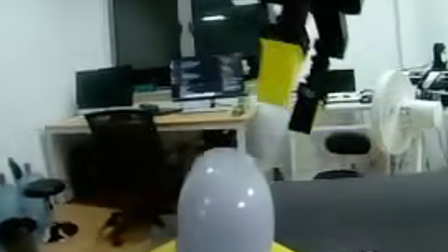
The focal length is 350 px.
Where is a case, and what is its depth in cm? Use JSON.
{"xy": [224, 234], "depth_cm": 8.0}
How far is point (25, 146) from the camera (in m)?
2.423
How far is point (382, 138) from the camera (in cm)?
120.7
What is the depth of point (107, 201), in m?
2.858
